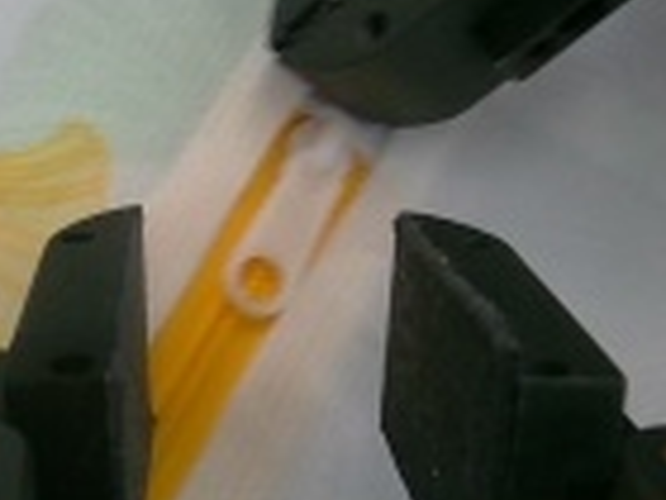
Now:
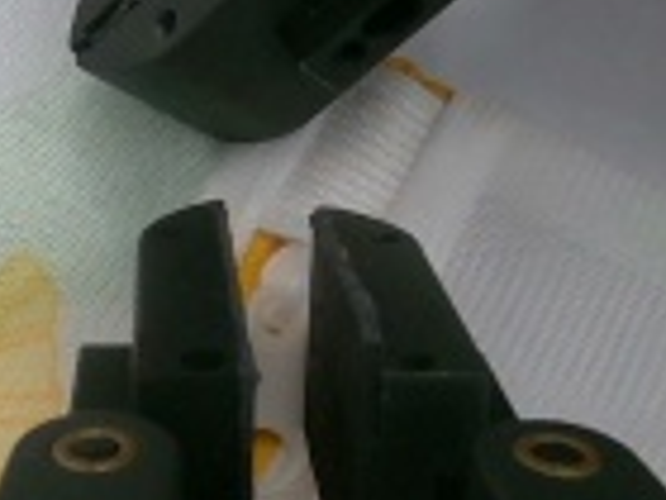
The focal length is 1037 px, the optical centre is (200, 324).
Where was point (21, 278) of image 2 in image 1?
[77, 136]
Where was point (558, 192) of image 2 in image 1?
[562, 95]
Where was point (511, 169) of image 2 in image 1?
hidden
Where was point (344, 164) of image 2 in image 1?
hidden
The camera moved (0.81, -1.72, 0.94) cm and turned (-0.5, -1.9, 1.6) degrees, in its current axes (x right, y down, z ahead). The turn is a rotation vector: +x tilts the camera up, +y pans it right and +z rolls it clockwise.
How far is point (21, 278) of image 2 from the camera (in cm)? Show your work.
Same point in image 1: (77, 136)
Lens distortion: small
Without the rotation = (77, 136) rotated by (0.5, 1.9, -1.6) degrees = (106, 130)
Shift in y = 130 - 278 = -148 px
Pixels from centre = 130 - 324 = -194 px
Depth = (focal length · move down - pixels from centre · move ahead) / shift = (1037 · (-1.72) - (-194) · 0.94) / (-148) = (-1783.64 - (-182.36)) / (-148) = -1601.28 / (-148) = 10.8 cm
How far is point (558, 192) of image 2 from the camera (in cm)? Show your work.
Same point in image 1: (562, 95)
Lens distortion: small
Without the rotation = (562, 95) rotated by (0.5, 1.9, -1.6) degrees = (595, 72)
Shift in y = 72 - 192 = -120 px
Pixels from centre = 72 - 324 = -252 px
Depth = (focal length · move down - pixels from centre · move ahead) / shift = (1037 · (-1.72) - (-252) · 0.94) / (-120) = (-1783.64 - (-236.88)) / (-120) = -1546.76 / (-120) = 12.9 cm
